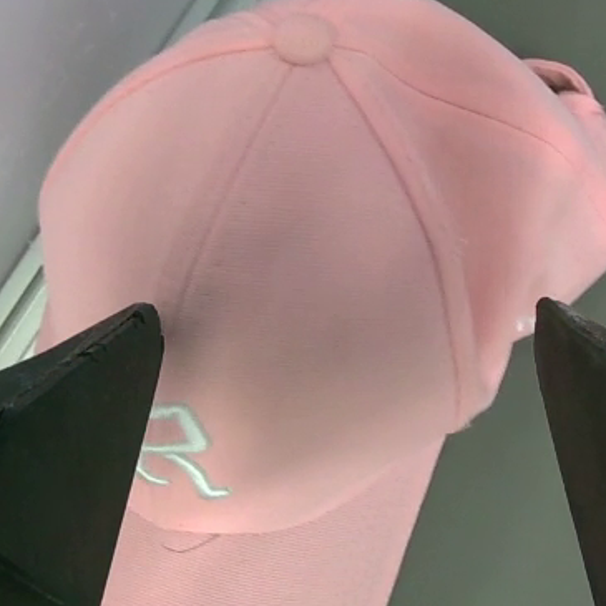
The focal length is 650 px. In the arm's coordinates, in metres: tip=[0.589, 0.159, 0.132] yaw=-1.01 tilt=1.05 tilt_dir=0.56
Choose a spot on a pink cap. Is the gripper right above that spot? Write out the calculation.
Pink cap: pixel (344, 193)
Where the gripper would land: (344, 318)
Offset right in the image ~ 0.000 m
Offset up in the image ~ 0.027 m
Image right, in the arm's axes = (cos(yaw), sin(yaw)) = (cos(-1.01), sin(-1.01)) = (0.532, -0.847)
Image up, in the arm's axes = (-sin(yaw), cos(yaw)) = (0.847, 0.532)
Move = offset right * image right + offset up * image up = 0.000 * (0.532, -0.847) + 0.027 * (0.847, 0.532) = (0.023, 0.014) m
New position = tip + move = (0.589, 0.159) + (0.023, 0.014) = (0.612, 0.173) m
Length of the move = sqrt(0.023**2 + 0.014**2) = 0.027 m
Lined up (within 0.02 m)? 0.027 >= 0.02, so no
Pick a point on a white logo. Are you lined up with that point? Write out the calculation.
White logo: pixel (196, 442)
Where the gripper would land: (344, 318)
Offset right in the image ~ -0.034 m
Offset up in the image ~ -0.028 m
Image right, in the arm's axes = (cos(yaw), sin(yaw)) = (cos(-1.01), sin(-1.01)) = (0.532, -0.847)
Image up, in the arm's axes = (-sin(yaw), cos(yaw)) = (0.847, 0.532)
Move = offset right * image right + offset up * image up = -0.034 * (0.532, -0.847) + (-0.028) * (0.847, 0.532) = (-0.042, 0.014) m
New position = tip + move = (0.589, 0.159) + (-0.042, 0.014) = (0.547, 0.173) m
Length of the move = sqrt((-0.042)**2 + 0.014**2) = 0.044 m
Lined up (within 0.02 m)? 0.044 >= 0.02, so no
